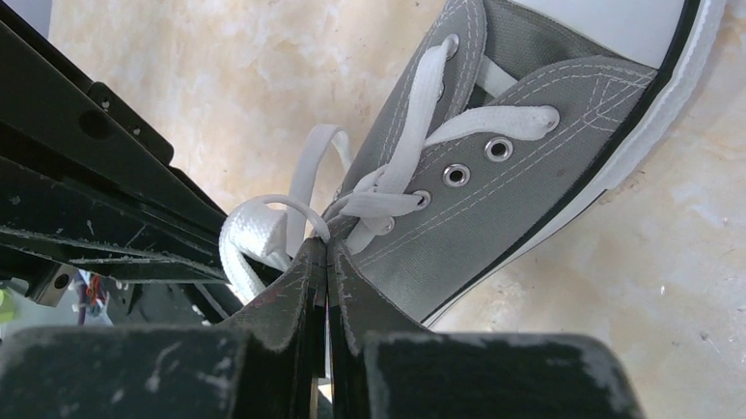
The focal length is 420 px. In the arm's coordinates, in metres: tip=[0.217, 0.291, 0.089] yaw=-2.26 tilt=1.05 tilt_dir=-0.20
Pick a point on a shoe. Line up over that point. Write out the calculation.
Shoe: at (551, 75)
Spot straight below the gripper: (325, 247)
Offset right in the picture ≈ 0.068 m
Offset up in the picture ≈ 0.056 m
Picture right, in the arm's axes = (cos(yaw), sin(yaw)) = (cos(-2.26), sin(-2.26)) = (-0.636, -0.772)
Picture up, in the arm's axes = (-sin(yaw), cos(yaw)) = (0.772, -0.636)
Move = offset right * picture right + offset up * picture up = 0.068 * (-0.636, -0.772) + 0.056 * (0.772, -0.636) = (0.000, -0.088) m
New position = tip + move = (0.217, 0.291) + (0.000, -0.088) = (0.217, 0.203) m
Distance to move = sqrt(0.000^2 + (-0.088)^2) = 0.088 m
Already lined up (within 0.02 m)? 0.088 >= 0.02, so no
